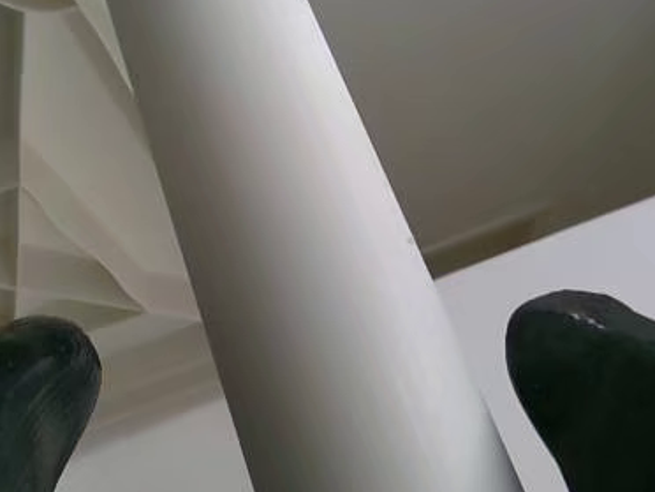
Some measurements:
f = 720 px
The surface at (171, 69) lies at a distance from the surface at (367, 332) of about 4.9cm.
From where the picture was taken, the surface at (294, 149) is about 9.5cm away.
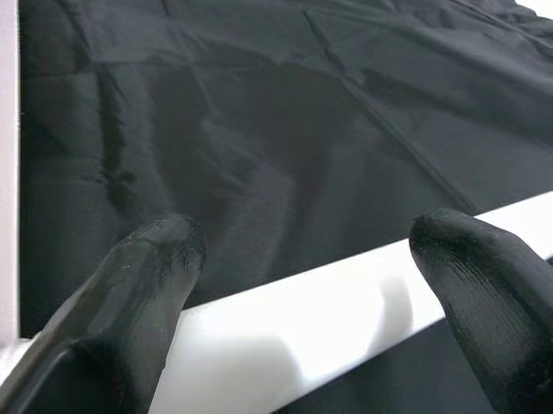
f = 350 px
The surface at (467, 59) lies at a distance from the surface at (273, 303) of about 37.5cm.
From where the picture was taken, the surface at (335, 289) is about 11.7cm away.
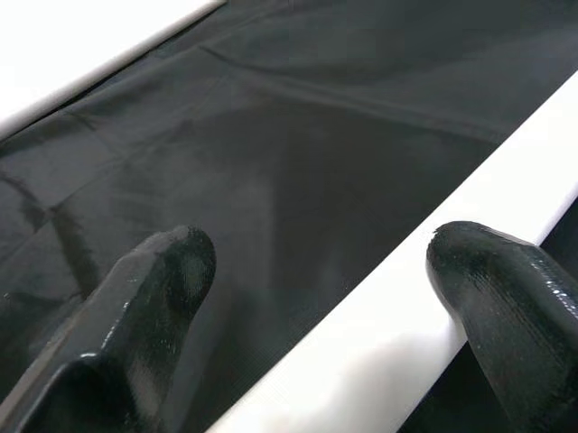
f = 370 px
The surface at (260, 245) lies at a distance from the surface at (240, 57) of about 18.3cm.
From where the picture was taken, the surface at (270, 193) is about 18.5cm away.
